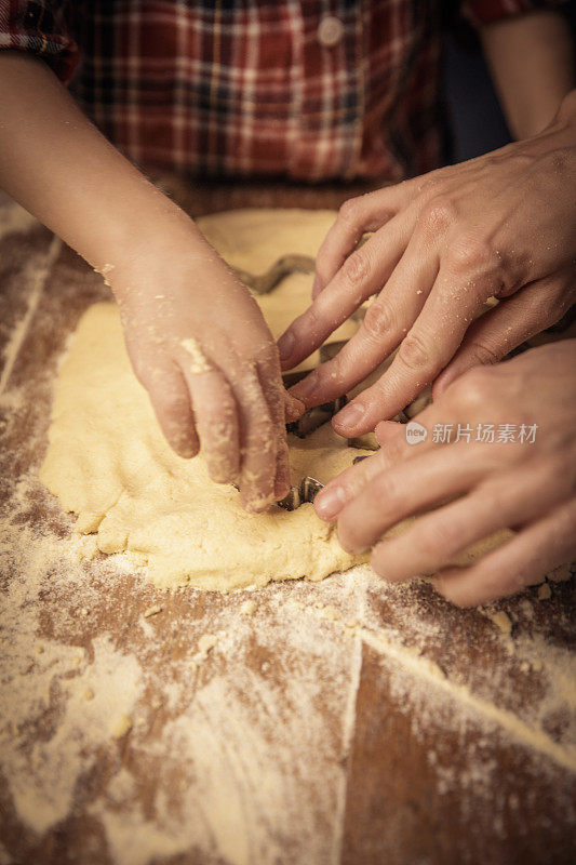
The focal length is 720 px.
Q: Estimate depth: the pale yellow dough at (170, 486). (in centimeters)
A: 38.5 centimeters, roughly.
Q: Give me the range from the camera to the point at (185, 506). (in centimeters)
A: 37.5 centimeters.
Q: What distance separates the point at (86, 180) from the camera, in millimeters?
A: 368 millimeters or so.
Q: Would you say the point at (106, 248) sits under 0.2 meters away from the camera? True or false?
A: False.
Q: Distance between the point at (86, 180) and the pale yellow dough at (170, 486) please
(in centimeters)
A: Straight line: 16.4 centimeters.
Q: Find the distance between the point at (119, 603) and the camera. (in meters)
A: It's about 0.355 meters away.
